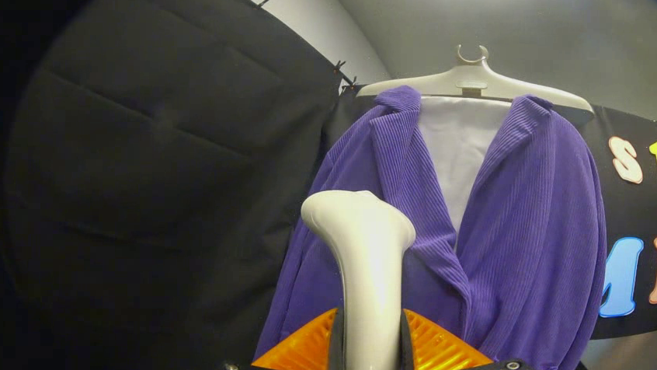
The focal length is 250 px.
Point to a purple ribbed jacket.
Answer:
(526, 237)

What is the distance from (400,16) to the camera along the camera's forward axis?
72.82 inches

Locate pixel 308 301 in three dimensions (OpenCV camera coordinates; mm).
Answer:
(-28, 153, 266)

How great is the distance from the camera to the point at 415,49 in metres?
2.29

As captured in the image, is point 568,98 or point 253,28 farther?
point 253,28

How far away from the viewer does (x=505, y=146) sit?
210 mm

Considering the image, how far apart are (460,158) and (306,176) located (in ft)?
2.65

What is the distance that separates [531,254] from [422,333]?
149 millimetres

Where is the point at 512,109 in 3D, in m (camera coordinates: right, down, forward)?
(0.208, -0.107, 0.228)

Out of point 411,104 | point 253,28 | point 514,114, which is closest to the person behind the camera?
point 514,114

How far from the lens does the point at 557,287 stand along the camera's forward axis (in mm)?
144

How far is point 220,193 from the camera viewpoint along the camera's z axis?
72.6cm

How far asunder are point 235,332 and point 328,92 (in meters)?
1.25

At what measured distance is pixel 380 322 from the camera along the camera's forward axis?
10.7 centimetres

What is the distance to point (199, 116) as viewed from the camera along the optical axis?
2.193 feet

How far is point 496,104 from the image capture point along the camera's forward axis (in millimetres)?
260

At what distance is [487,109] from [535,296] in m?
0.26

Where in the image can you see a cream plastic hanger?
(476, 79)

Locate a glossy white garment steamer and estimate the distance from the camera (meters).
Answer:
(363,276), 0.128 meters

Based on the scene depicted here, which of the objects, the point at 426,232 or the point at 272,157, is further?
the point at 272,157
